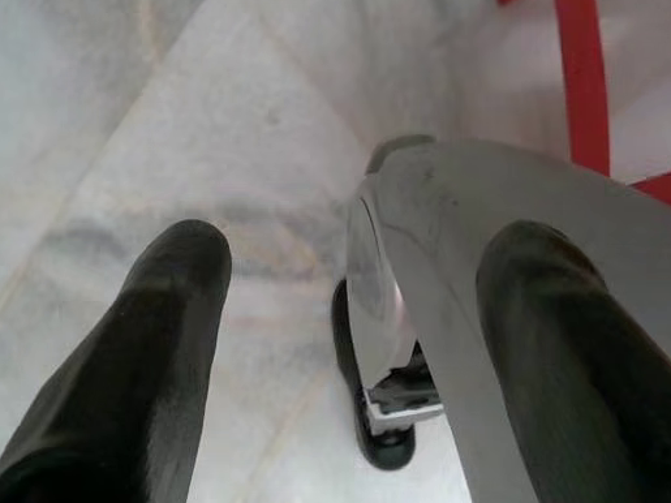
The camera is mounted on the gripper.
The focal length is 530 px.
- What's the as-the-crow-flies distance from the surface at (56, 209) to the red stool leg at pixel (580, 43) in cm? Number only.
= 51.7
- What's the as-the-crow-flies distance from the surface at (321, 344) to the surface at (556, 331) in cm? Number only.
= 49.1
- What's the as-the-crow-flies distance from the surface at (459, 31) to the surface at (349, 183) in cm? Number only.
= 19.5
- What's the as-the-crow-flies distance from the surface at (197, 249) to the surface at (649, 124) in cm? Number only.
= 60.1
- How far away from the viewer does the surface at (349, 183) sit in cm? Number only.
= 55.2
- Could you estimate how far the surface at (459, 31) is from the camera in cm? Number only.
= 55.2
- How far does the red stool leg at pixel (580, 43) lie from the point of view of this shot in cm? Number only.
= 43.7
